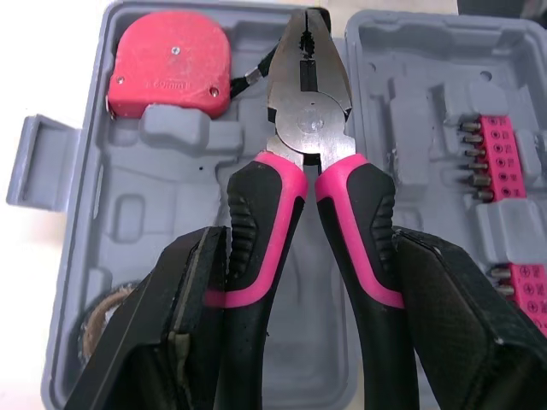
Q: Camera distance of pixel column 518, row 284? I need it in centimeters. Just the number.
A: 14.9
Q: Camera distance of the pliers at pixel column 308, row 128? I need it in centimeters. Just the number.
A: 10.2
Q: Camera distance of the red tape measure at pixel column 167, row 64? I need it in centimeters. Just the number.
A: 16.2
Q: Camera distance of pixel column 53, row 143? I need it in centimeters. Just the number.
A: 14.2
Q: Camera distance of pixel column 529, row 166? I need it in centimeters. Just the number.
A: 16.7
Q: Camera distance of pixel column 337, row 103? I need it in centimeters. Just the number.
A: 10.5
